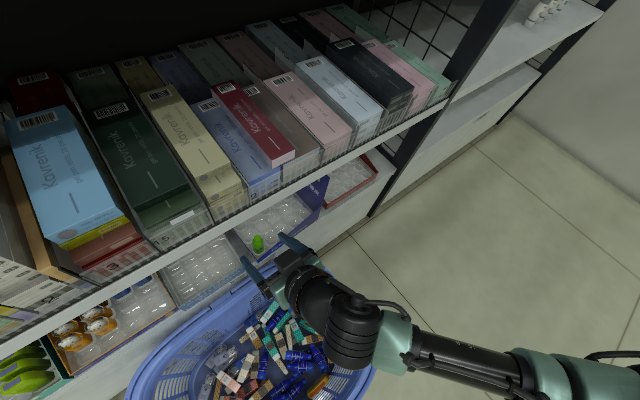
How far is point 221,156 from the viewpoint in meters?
0.29

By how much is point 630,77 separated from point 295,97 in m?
1.47

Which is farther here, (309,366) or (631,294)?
(631,294)

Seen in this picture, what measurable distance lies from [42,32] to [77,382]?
0.51 meters

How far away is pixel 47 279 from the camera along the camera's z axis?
0.730 feet

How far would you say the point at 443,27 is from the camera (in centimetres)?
67.3

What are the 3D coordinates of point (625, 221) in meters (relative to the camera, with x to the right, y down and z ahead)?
(1.317, 0.093, 1.138)

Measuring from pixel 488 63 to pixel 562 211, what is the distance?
88.8 centimetres

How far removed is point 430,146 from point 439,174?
0.38 m

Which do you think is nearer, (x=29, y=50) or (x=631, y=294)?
(x=29, y=50)

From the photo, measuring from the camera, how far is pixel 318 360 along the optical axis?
67.4 centimetres

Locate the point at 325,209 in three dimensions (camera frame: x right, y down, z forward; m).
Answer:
(0.013, 0.023, 0.625)

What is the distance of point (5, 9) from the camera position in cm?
30.3

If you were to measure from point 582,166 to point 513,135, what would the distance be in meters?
0.35

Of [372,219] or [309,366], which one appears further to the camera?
[372,219]

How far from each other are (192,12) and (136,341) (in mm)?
553

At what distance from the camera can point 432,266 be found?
0.90m

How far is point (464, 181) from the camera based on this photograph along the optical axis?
1123 millimetres

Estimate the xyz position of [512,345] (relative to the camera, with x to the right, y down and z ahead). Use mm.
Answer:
(586, 443, 804)

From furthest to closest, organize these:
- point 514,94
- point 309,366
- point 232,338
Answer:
point 514,94 > point 232,338 > point 309,366

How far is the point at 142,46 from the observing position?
0.41m

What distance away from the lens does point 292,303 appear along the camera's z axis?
33.7cm

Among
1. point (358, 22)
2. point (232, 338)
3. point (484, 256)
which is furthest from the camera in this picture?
point (484, 256)
